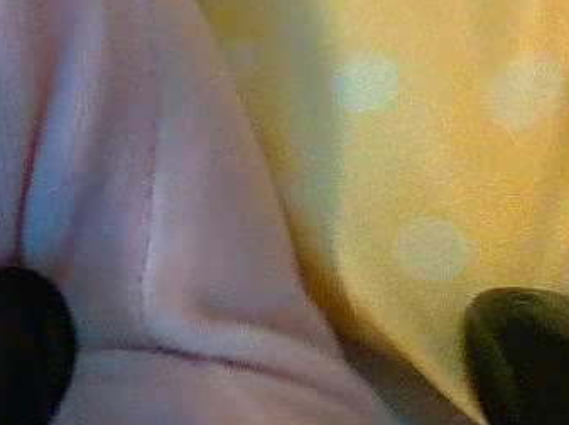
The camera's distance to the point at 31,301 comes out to 84 millimetres.
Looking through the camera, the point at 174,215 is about 92 millimetres away.
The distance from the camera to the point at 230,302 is 95 millimetres.
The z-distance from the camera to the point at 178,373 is 92 millimetres.
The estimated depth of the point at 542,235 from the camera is 101 millimetres.
